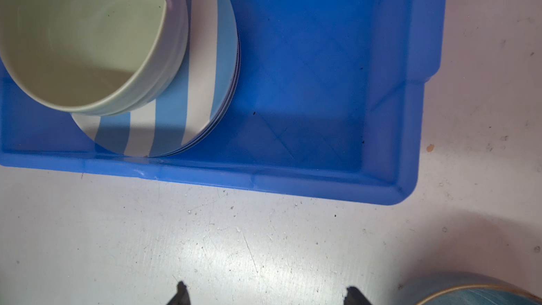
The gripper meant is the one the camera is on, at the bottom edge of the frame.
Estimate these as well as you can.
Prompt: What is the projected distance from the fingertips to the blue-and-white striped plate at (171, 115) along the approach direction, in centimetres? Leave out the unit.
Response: 17.4

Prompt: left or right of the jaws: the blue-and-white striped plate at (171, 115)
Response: left

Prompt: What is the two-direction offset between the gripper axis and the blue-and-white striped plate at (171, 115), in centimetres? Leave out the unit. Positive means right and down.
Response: [-9.5, -2.5]

